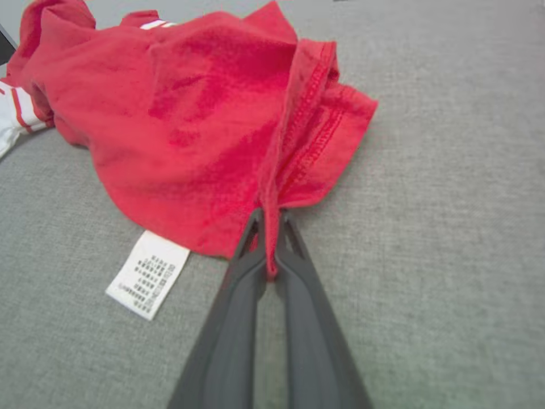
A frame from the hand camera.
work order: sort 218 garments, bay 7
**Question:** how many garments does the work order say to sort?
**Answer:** it says to sort 218 garments.

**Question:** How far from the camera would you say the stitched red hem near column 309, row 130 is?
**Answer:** about 12.4 centimetres

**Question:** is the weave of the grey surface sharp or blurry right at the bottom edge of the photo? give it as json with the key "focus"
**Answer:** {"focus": "blurry"}

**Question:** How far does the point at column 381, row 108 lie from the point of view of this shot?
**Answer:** about 14.6 centimetres

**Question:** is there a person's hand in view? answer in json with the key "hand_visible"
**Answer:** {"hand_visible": false}

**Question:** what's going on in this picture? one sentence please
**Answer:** a dark two-fingered gripper is pinching the edge of a crumpled red piece of fabric with a white tag, lying on a grey surface.

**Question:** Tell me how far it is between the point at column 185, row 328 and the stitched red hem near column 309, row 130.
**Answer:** about 9.4 centimetres

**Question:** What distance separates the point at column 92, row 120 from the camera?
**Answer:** about 15.4 centimetres

